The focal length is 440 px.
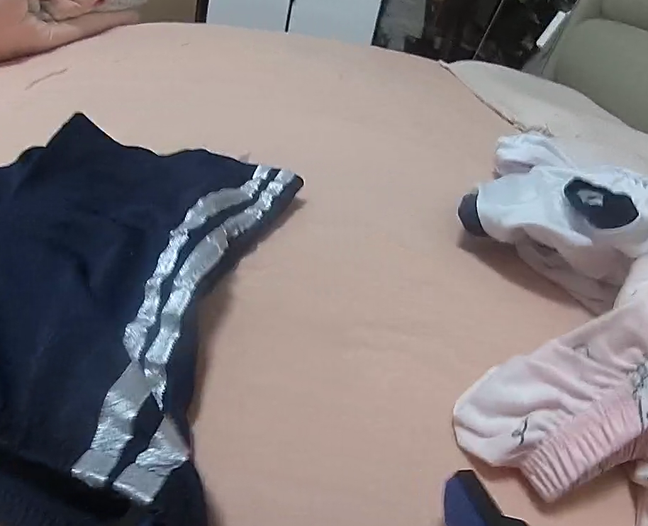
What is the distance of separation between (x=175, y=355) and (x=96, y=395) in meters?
0.032

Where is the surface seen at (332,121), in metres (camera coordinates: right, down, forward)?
(0.009, -0.153, 0.458)

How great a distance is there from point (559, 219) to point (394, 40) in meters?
2.002

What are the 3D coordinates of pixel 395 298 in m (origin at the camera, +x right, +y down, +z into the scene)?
(0.036, 0.017, 0.221)

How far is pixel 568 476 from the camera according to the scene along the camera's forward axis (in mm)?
118

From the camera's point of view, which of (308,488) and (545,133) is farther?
(545,133)

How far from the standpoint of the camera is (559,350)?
0.148 m

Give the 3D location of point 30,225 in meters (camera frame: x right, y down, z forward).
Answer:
(-0.153, -0.028, 0.197)

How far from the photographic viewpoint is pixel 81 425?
0.112 m

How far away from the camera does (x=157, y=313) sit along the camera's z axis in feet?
0.526

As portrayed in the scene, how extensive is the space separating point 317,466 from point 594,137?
30.08 inches

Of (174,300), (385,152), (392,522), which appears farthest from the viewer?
(385,152)

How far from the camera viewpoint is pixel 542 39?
126.7 centimetres

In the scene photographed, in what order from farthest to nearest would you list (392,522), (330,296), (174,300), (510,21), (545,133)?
(510,21) > (545,133) > (330,296) > (174,300) > (392,522)

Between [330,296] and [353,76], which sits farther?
[353,76]

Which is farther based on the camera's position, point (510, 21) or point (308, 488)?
point (510, 21)

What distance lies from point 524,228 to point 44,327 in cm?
25.1

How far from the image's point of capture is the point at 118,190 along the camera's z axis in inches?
9.36

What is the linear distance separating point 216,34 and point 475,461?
1.137m

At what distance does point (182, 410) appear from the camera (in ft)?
0.447

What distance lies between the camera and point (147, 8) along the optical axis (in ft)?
6.021

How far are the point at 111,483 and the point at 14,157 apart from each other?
336 mm

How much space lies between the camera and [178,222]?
21.2 cm
